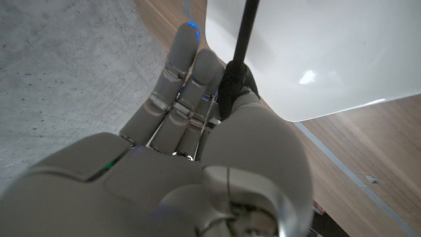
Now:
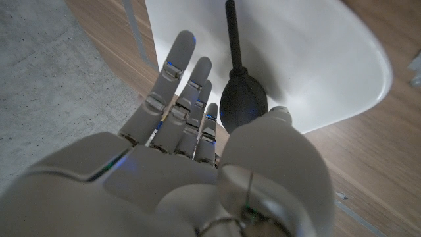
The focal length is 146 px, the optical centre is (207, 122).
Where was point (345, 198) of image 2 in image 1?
[375, 182]
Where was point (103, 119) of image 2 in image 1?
[133, 76]
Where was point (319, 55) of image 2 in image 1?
out of view
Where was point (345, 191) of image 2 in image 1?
[378, 174]
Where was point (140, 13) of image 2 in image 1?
out of view
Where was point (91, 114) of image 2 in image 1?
[124, 70]
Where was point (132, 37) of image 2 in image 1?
out of view
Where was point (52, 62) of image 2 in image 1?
[95, 11]
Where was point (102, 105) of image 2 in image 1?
[134, 62]
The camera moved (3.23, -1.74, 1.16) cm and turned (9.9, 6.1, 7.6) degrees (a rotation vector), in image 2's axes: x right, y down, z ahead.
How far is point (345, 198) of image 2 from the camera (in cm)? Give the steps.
Same point in image 1: (375, 182)
Lens distortion: small, but non-square pixels can throw off triangulation
Depth by eye ≈ 23.5 cm
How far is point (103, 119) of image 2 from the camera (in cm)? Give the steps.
Same point in image 1: (133, 76)
Lens distortion: small, but non-square pixels can throw off triangulation
Depth by eye ≈ 66.7 cm
